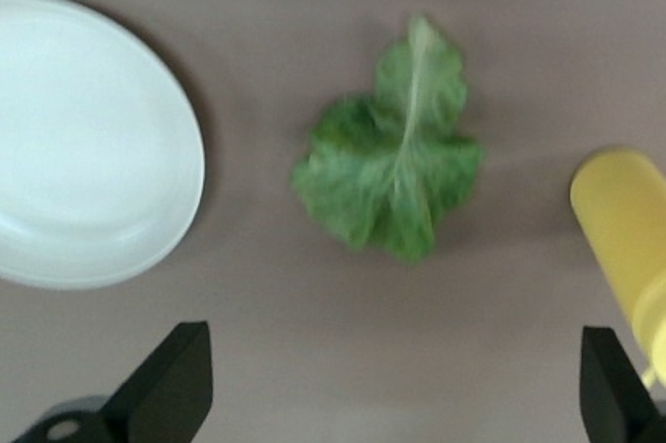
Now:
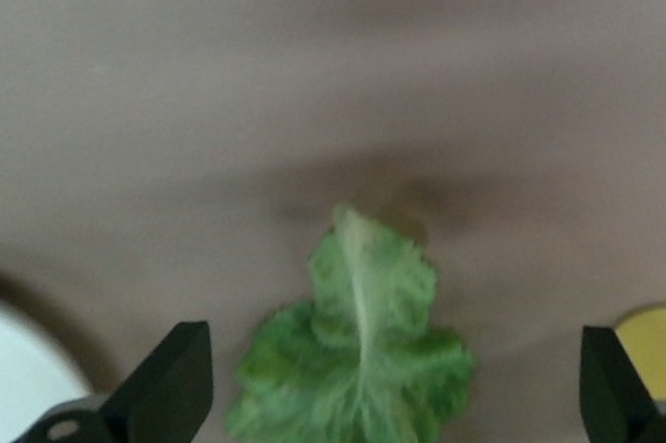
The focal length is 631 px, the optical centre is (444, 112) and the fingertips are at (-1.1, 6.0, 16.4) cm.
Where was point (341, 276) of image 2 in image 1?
[401, 75]
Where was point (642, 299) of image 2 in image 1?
[613, 140]
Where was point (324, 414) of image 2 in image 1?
[368, 177]
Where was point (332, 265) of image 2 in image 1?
[394, 66]
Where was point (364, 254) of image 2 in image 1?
[425, 56]
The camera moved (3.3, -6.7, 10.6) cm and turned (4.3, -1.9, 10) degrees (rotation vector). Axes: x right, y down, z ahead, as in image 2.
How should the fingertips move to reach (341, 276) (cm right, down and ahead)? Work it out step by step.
Match in image 1: (401, 75)
Lens distortion: small
Corrected for the turn = (401, 75) rotated by (-4.3, 1.9, -10) degrees = (420, 128)
Shift in y = 128 − 276 = -148 px
Pixels from centre = 128 − 112 = 16 px
Depth = (focal length × move down − pixels from centre × move ahead) / shift = (631 × (-6.7) − 16 × 10.6) / (-148) = (-4227.7 − 169.6) / (-148) = -4397.3 / (-148) = 29.7 cm
Right of the camera = (x − centre x) × depth / focal length = (341 − 444) × 29.7 / 631 = -4.8 cm
Down from the camera = (y − centre y) × depth / focal length = (276 − 112) × 29.7 / 631 = 7.7 cm
From the fingertips = (right, down, depth) − fingertips = (-4.8, 7.7, 29.7) − (-1.1, 6.0, 16.4) = (-3.7, 1.7, 13.3) cm
If I closed now, would that point be between the fingertips? no
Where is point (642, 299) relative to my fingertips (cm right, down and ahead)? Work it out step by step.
Match in image 1: (613, 140)
Lens distortion: small
Corrected for the turn = (613, 140) rotated by (-4.3, 1.9, -10) degrees = (643, 156)
Shift in y = 156 − 299 = -143 px
Pixels from centre = 156 − 112 = 44 px
Depth = (focal length × move down − pixels from centre × move ahead) / shift = (631 × (-6.7) − 44 × 10.6) / (-143) = (-4227.7 − 466.4) / (-143) = -4694.1 / (-143) = 32.8 cm
Right of the camera = (x − centre x) × depth / focal length = (642 − 444) × 32.8 / 631 = 10.3 cm
Down from the camera = (y − centre y) × depth / focal length = (299 − 112) × 32.8 / 631 = 9.7 cm
From the fingertips = (right, down, depth) − fingertips = (10.3, 9.7, 32.8) − (-1.1, 6.0, 16.4) = (11.4, 3.7, 16.4) cm
If I closed now, would that point be between the fingertips? no
